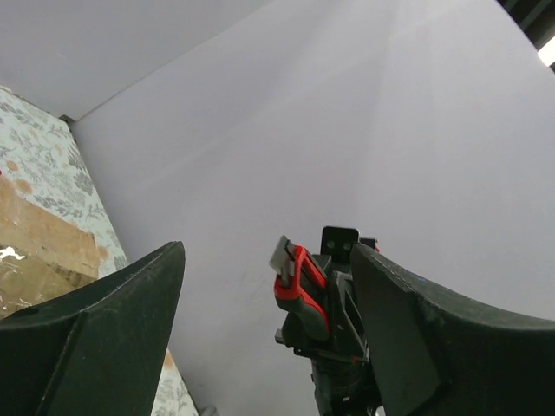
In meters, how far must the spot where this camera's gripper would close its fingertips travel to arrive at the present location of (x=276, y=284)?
0.029

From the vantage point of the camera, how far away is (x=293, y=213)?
28.70 inches

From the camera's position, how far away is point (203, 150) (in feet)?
2.562

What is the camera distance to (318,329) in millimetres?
248

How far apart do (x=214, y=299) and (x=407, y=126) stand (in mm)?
549

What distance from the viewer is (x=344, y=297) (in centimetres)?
24.2

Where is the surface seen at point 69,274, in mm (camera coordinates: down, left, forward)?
(33, 106, 178)

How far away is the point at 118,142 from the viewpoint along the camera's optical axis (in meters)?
0.815

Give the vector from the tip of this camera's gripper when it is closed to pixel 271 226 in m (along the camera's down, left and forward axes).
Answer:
(0.015, -0.004, 0.583)

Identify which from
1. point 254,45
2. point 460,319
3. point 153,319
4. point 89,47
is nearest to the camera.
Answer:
point 460,319

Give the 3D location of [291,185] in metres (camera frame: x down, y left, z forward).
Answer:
(-0.055, -0.046, 0.738)

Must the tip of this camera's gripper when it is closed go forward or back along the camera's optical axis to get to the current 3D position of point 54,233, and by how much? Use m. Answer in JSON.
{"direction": "forward", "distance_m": 0.064}

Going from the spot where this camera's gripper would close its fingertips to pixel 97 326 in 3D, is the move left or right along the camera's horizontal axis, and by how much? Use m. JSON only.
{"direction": "left", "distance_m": 0.038}

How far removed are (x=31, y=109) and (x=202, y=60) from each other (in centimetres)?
38.2

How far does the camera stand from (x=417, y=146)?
70.5 centimetres

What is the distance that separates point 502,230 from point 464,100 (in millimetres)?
277

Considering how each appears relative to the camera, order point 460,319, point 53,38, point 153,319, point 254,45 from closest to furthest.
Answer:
point 460,319 < point 153,319 < point 53,38 < point 254,45

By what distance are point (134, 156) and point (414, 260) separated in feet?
2.175

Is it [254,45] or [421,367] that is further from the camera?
[254,45]

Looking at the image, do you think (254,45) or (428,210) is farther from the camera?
(254,45)

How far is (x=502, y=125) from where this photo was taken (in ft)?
2.243

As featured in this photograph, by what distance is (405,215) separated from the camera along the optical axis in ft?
2.263

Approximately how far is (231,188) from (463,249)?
0.491 meters

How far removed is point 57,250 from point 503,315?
0.739 ft

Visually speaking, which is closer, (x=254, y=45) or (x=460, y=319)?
(x=460, y=319)

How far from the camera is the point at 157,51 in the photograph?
782mm

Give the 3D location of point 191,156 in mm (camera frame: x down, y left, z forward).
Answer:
(-126, 183, 783)
